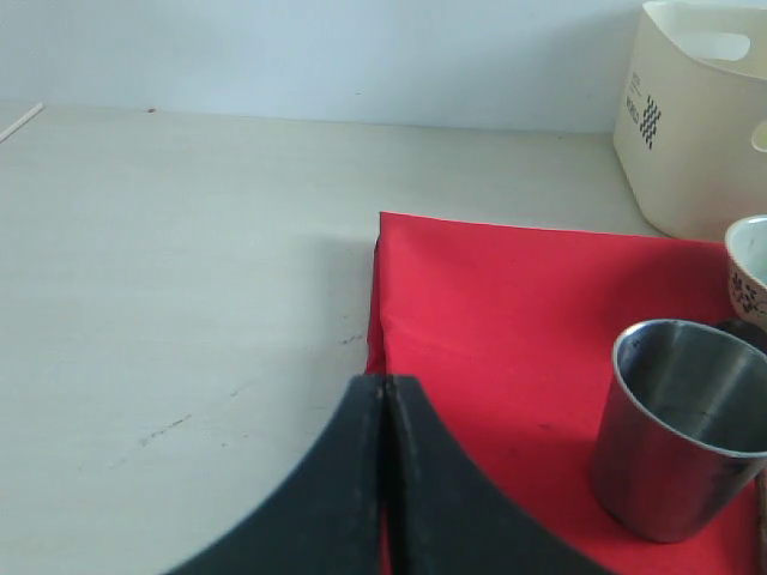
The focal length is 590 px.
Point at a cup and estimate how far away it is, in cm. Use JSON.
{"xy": [680, 446], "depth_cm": 23.2}
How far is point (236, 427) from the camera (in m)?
0.32
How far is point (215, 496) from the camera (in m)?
0.29
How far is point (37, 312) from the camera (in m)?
0.39
